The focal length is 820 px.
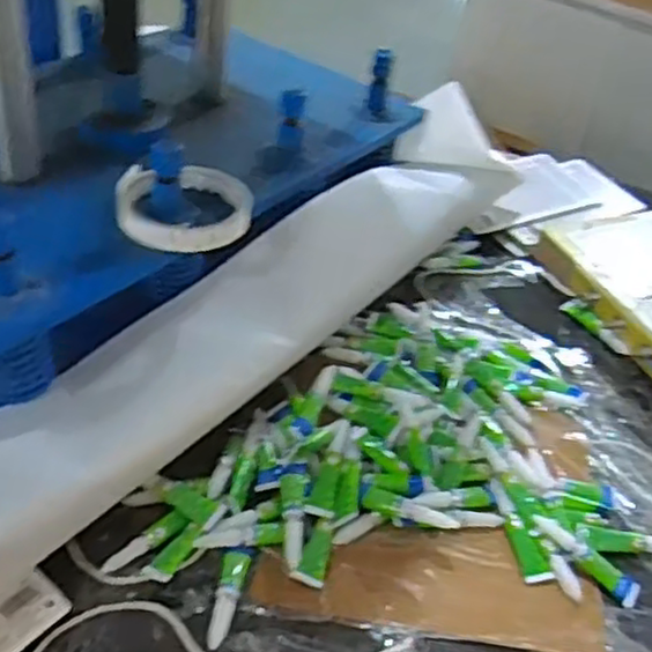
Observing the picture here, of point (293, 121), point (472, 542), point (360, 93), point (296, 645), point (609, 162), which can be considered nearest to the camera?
point (296, 645)

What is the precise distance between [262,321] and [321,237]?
0.304 ft

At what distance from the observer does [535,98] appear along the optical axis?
8.206 feet

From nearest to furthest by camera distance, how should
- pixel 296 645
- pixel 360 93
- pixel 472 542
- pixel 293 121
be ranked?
pixel 296 645 < pixel 472 542 < pixel 293 121 < pixel 360 93

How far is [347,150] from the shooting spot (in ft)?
2.297

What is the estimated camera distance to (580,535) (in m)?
0.570

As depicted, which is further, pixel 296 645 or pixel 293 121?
pixel 293 121

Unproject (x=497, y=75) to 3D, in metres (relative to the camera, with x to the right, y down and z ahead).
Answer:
(0.537, -0.783, 2.549)

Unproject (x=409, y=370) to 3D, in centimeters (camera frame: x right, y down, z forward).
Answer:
(6.9, 3.6, 67.1)

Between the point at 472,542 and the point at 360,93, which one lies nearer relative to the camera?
the point at 472,542

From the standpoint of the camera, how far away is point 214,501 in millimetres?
552

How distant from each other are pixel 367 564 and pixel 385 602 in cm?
2.7

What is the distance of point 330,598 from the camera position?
1.720 ft

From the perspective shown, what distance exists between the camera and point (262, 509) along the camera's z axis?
0.557 meters

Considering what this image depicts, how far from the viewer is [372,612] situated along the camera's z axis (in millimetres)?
520

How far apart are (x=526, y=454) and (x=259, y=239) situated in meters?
0.258

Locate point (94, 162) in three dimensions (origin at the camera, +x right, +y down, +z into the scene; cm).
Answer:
(-17.4, -12.3, 61.9)

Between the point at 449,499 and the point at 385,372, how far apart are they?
138 mm

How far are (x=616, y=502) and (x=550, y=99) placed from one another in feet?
6.863

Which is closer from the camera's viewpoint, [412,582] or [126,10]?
[412,582]

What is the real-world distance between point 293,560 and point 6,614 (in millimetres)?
172

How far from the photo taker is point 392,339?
708mm

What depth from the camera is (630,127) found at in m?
2.389
